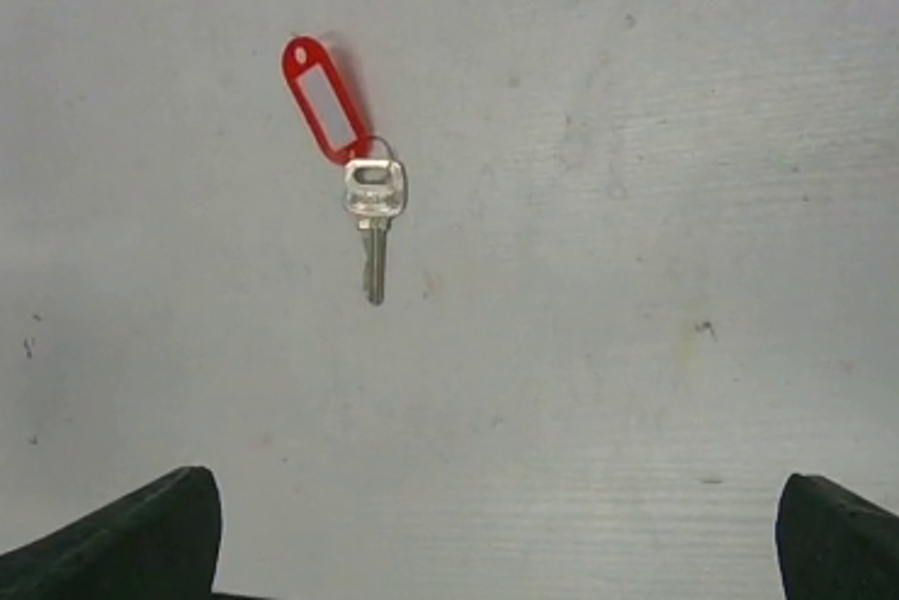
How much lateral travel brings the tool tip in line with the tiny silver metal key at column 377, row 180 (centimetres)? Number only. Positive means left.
+4.8

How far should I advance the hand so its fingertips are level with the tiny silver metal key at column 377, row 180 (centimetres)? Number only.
20.0

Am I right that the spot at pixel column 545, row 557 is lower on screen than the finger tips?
yes

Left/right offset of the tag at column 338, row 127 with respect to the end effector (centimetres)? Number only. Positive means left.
+6.3

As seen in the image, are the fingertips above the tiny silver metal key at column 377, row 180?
no

